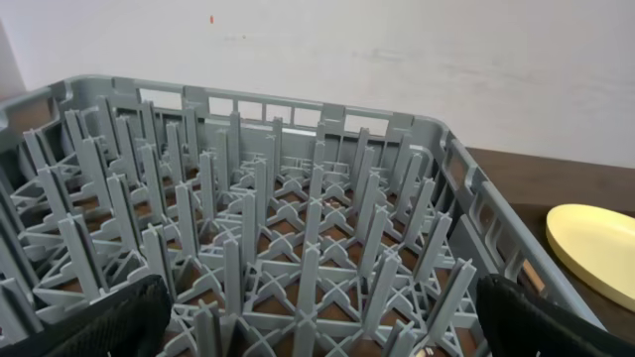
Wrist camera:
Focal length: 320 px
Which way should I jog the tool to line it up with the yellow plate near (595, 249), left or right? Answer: Right
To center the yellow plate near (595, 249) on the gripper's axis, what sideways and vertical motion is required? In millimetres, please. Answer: Right 335mm; down 175mm
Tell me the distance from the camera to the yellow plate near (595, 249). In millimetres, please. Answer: 386mm
